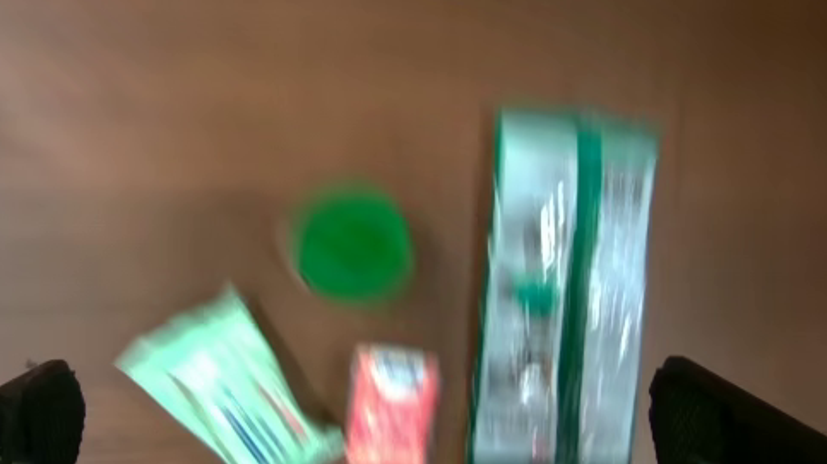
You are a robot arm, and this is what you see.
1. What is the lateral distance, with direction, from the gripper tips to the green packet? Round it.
10 cm to the left
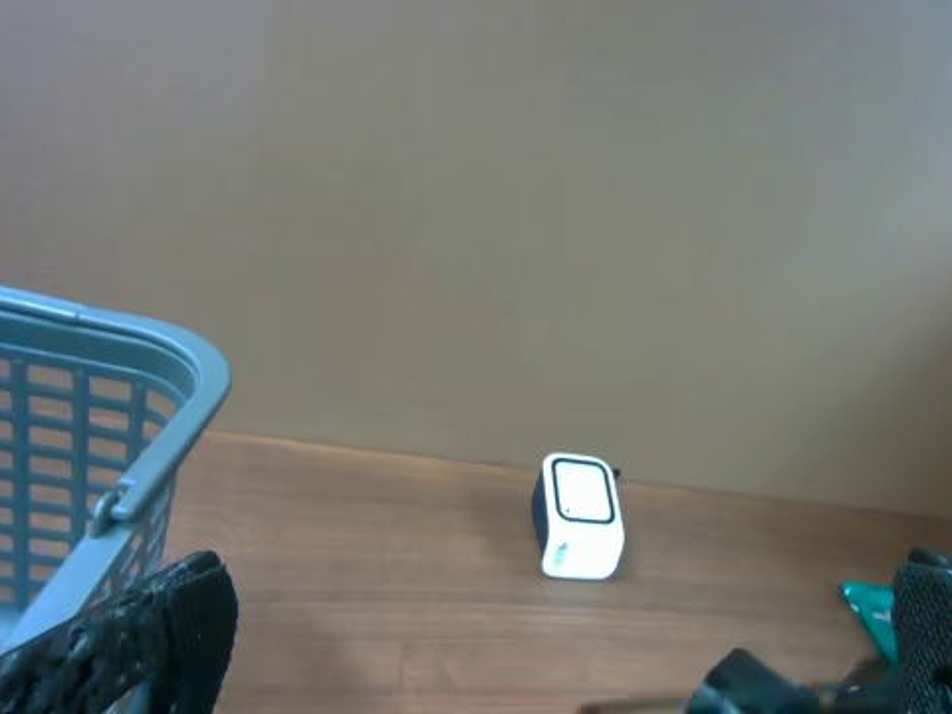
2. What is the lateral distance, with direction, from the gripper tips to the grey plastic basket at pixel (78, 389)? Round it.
32 cm to the left
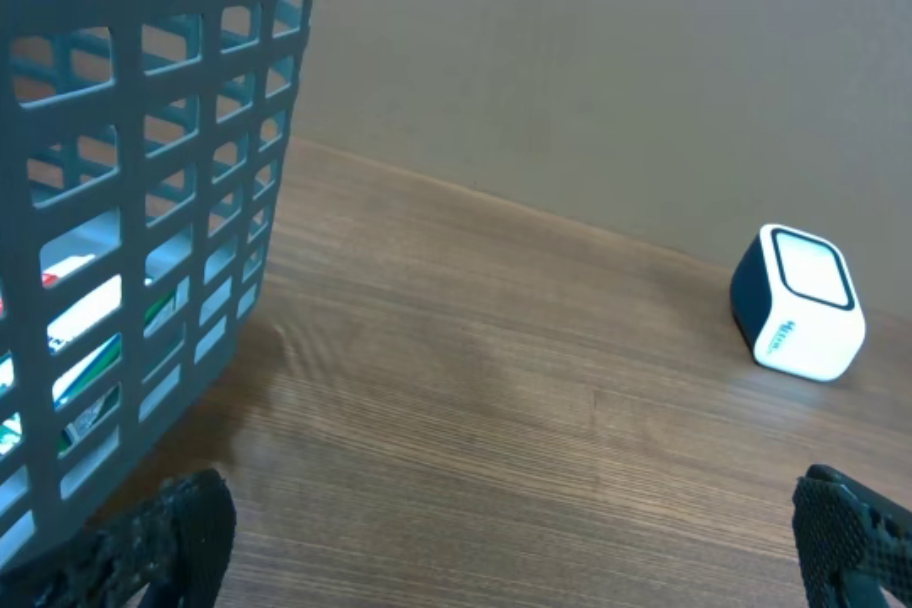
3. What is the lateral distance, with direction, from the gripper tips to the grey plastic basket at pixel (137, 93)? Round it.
10 cm to the left
